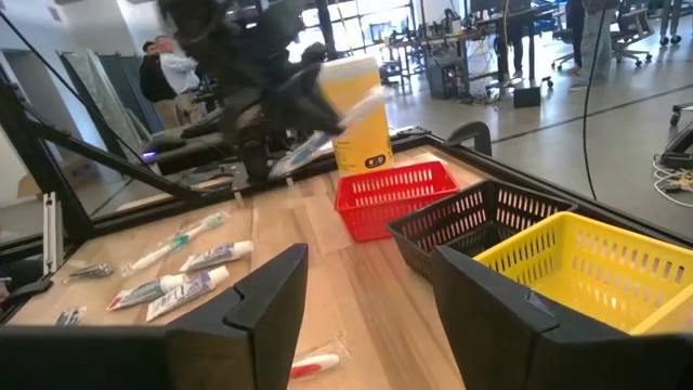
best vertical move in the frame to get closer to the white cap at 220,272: down
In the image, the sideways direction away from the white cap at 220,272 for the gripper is right.
